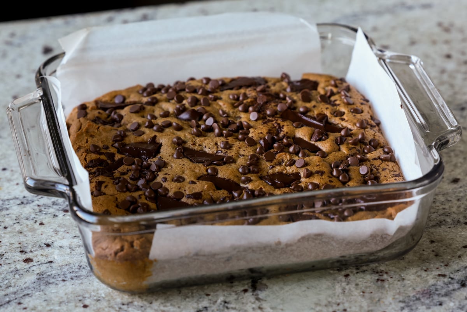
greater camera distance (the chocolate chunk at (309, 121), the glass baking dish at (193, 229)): The chocolate chunk.
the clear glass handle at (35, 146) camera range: 50.6 cm.
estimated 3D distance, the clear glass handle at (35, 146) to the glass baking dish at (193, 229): 13.4 cm.
